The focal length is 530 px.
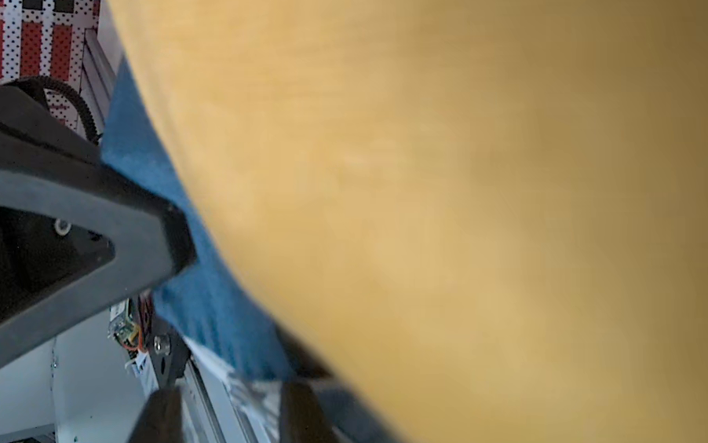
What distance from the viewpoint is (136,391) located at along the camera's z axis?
36.2cm

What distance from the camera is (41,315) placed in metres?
0.118

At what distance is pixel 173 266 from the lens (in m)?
0.110

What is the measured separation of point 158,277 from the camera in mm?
112

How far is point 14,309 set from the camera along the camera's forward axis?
0.123 m

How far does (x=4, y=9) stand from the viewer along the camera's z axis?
1.505 ft

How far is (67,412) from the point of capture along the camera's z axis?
605 millimetres

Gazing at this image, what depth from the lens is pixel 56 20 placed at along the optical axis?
49.6 cm

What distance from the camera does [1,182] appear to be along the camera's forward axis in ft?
0.338
